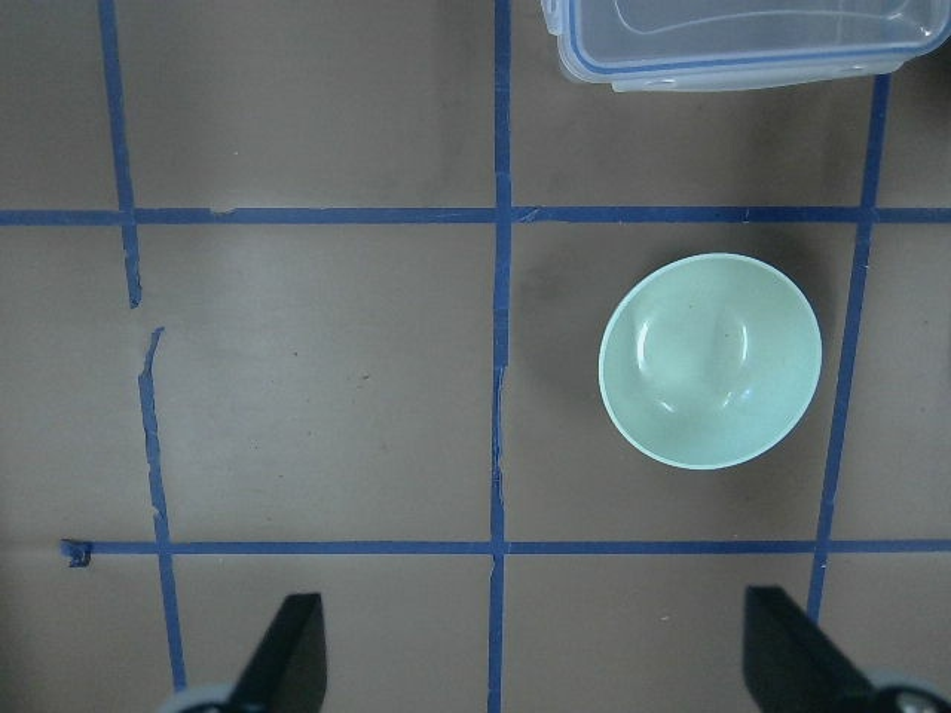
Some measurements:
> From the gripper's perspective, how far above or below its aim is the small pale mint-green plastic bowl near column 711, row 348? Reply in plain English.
2.9 centimetres up in the wrist view.
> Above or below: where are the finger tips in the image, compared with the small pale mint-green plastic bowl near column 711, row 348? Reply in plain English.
In the image, the finger tips are below the small pale mint-green plastic bowl near column 711, row 348.
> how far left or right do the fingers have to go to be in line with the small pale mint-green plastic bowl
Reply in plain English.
Probably 14.3 centimetres right.
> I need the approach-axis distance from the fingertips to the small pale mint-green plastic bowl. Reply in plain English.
That'd be 30.9 centimetres.
